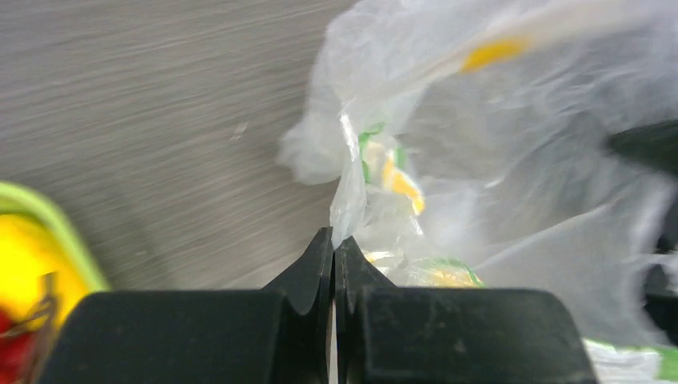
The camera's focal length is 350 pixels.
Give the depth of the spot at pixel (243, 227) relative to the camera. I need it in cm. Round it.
37 cm.
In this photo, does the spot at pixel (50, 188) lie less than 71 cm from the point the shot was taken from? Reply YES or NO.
YES
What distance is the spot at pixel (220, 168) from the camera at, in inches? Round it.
The camera is 15 in from the spot at pixel (220, 168).
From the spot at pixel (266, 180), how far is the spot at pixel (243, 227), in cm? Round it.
Roughly 6 cm in a straight line.
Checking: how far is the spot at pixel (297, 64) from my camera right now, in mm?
I'd estimate 414 mm.
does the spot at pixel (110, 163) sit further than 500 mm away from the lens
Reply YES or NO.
NO
